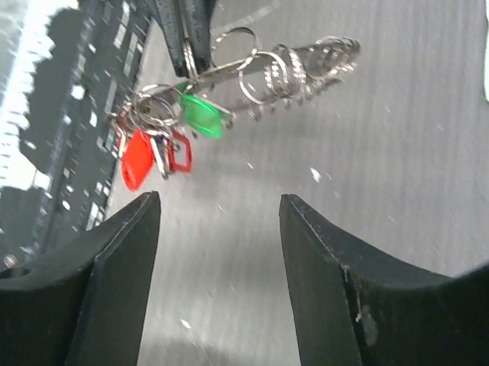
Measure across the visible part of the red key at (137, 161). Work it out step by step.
True span ≈ 1.7 cm
Edge pixels: (123, 154), (151, 168)
Span in the image = sqrt((151 - 123)^2 + (168 - 154)^2) = 31 px
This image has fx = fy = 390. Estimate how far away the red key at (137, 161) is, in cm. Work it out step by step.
Depth = focal length * true span / span in the image = 390 * 1.7 / 31 = 21.4 cm
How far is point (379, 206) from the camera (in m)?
0.370
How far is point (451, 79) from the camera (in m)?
0.388
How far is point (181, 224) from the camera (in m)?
0.373
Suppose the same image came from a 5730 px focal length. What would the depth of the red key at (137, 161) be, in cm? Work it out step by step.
Depth = focal length * true span / span in the image = 5730 * 1.7 / 31 = 314.2 cm
